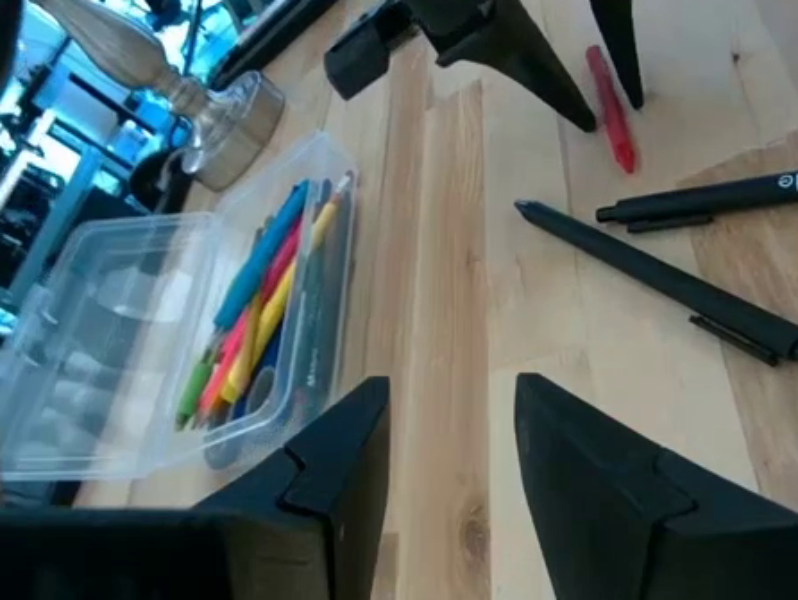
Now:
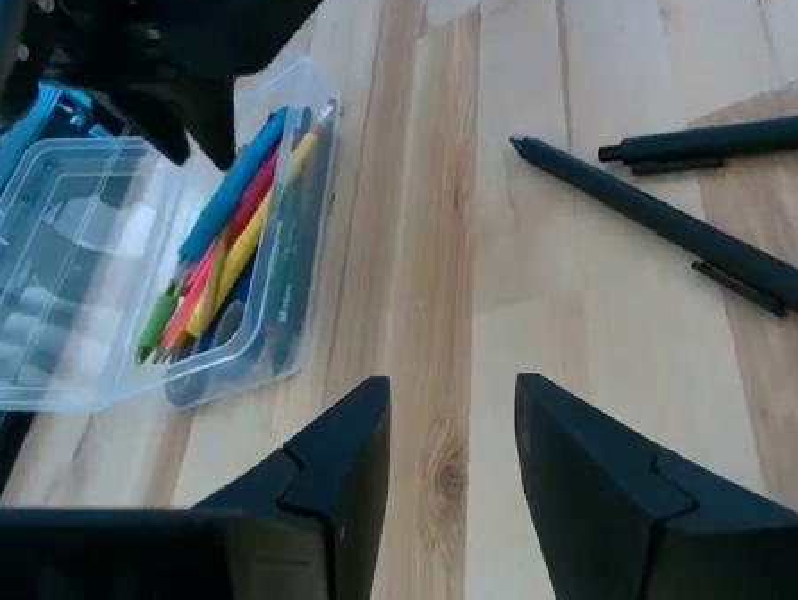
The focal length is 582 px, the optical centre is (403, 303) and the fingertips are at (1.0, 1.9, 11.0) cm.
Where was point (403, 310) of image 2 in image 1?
[423, 371]
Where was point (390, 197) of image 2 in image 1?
[407, 262]
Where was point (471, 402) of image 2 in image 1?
[490, 459]
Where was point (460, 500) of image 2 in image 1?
[484, 555]
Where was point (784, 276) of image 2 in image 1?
[774, 327]
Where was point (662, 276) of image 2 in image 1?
[662, 331]
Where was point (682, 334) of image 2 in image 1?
[684, 386]
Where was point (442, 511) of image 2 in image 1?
[468, 565]
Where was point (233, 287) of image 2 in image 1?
[263, 353]
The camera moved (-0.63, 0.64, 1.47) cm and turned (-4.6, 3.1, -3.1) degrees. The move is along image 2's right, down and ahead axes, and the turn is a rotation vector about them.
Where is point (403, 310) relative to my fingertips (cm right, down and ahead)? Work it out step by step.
Match in image 1: (423, 371)
Lens distortion: small
Corrected for the turn = (423, 371) rotated by (4.6, -3.1, 3.1) degrees = (389, 324)
Disparity in x = 389 - 403 = -14 px
Pixels from centre = 389 - 403 = -14 px
Depth = (focal length * move right - pixels from centre * move ahead) / disparity = (582 * (-0.63) - (-14) * 1.47) / (-14) = (-366.66 - (-20.58)) / (-14) = -346.08 / (-14) = 24.7 cm
Right of the camera = (x - centre x) * depth / focal length = (403 - 403) * 24.7 / 582 = 0.0 cm
Down from the camera = (y - centre y) * depth / focal length = (310 - 303) * 24.7 / 582 = 0.3 cm
From the fingertips = (right, down, depth) - fingertips = (0.0, 0.3, 24.7) - (1.0, 1.9, 11.0) = (-1.0, -1.6, 13.7) cm
Between the fingers? no
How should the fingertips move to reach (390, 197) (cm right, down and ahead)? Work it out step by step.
Match in image 1: (407, 262)
Lens distortion: small
Corrected for the turn = (407, 262) rotated by (4.6, -3.1, 3.1) degrees = (379, 214)
Disparity in y = 214 - 197 = 17 px
Pixels from centre = 214 - 303 = -89 px
Depth = (focal length * move down - pixels from centre * move ahead) / disparity = (582 * 0.64 - (-89) * 1.47) / 17 = (372.48 - (-130.83)) / 17 = 503.31 / 17 = 29.6 cm
Right of the camera = (x - centre x) * depth / focal length = (390 - 403) * 29.6 / 582 = -0.7 cm
Down from the camera = (y - centre y) * depth / focal length = (197 - 303) * 29.6 / 582 = -5.4 cm
From the fingertips = (right, down, depth) - fingertips = (-0.7, -5.4, 29.6) - (1.0, 1.9, 11.0) = (-1.7, -7.3, 18.6) cm
Between the fingers? no
